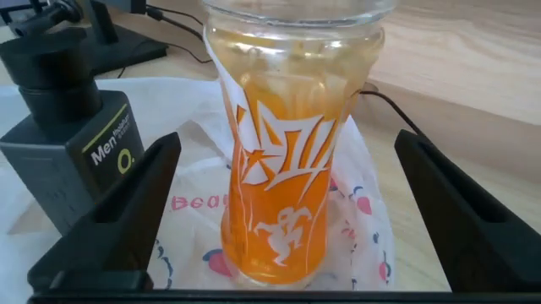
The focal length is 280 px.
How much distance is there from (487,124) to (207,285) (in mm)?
347

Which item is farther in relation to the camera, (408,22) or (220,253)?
(408,22)

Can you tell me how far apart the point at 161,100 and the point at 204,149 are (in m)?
0.06

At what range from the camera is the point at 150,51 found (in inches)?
17.29

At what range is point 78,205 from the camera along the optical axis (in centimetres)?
14.2

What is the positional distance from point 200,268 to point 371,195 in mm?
115

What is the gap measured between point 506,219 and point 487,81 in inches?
13.09

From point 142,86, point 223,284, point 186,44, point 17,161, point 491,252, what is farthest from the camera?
point 186,44

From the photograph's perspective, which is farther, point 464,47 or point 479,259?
point 464,47

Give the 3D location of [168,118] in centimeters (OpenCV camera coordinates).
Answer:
(-9.2, -3.1, 25.1)

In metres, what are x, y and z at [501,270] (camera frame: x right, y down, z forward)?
(0.056, 0.028, 0.066)

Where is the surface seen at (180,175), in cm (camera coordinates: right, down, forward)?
(-7.6, 1.9, 23.5)

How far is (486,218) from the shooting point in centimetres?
8.1

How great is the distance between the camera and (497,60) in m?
0.31

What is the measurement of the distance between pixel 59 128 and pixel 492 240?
17.0 cm

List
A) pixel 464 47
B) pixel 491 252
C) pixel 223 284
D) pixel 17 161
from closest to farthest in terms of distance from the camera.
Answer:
1. pixel 491 252
2. pixel 17 161
3. pixel 223 284
4. pixel 464 47

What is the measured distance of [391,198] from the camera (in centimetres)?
23.3

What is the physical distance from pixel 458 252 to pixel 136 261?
9.6 centimetres

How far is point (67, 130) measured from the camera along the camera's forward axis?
12.8 cm

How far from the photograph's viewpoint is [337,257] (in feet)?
0.57

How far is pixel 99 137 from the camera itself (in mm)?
139

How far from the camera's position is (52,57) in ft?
0.38

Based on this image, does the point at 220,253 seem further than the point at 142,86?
No
